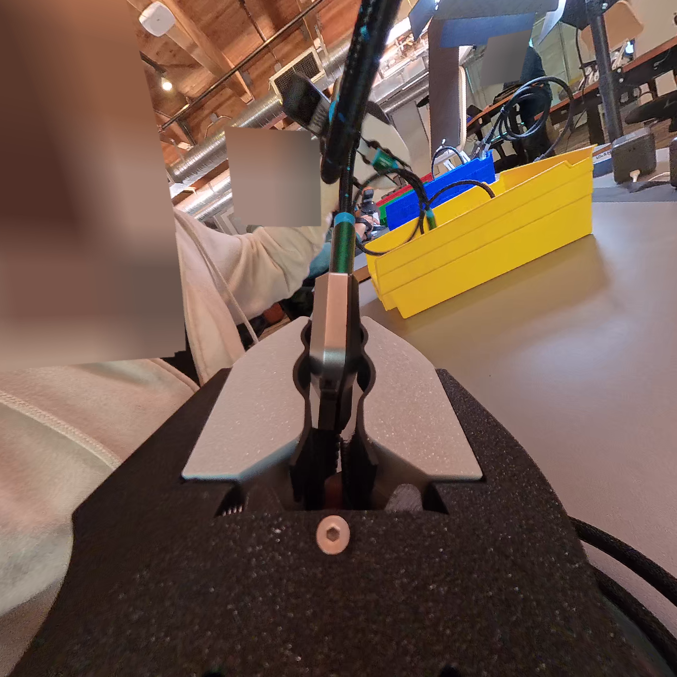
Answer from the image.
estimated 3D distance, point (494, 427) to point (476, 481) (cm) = 1.8
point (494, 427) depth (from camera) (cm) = 7.5
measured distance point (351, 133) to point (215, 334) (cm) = 28.2
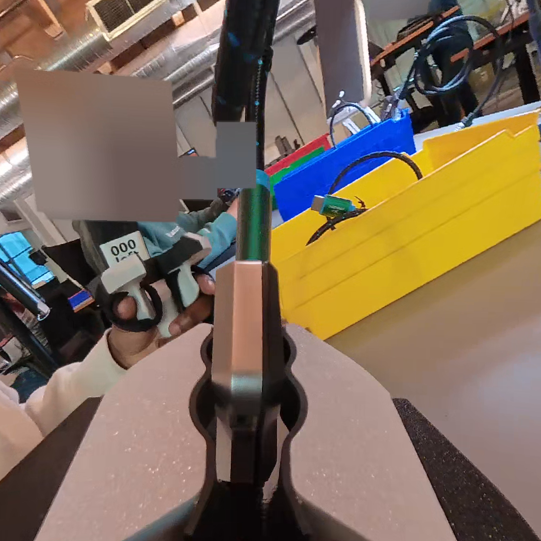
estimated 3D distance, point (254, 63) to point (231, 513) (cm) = 11.3
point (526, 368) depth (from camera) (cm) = 25.8
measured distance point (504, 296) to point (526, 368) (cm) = 10.3
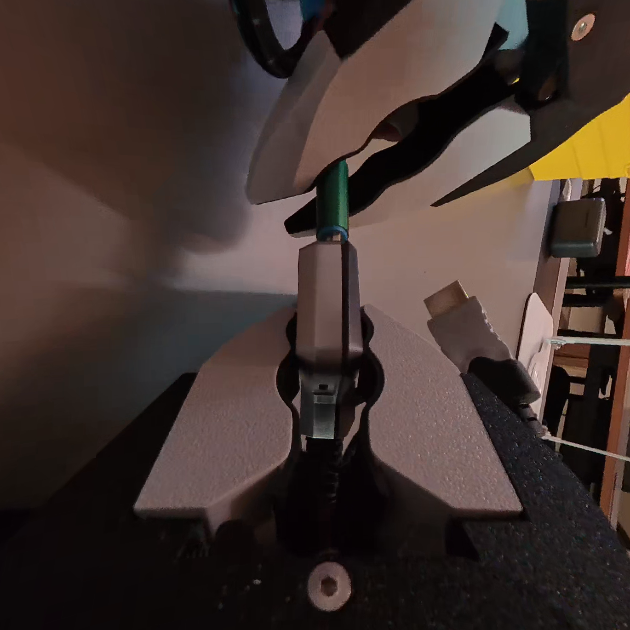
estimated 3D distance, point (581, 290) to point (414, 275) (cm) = 322.7
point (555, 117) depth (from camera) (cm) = 12.3
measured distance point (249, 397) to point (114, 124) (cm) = 10.3
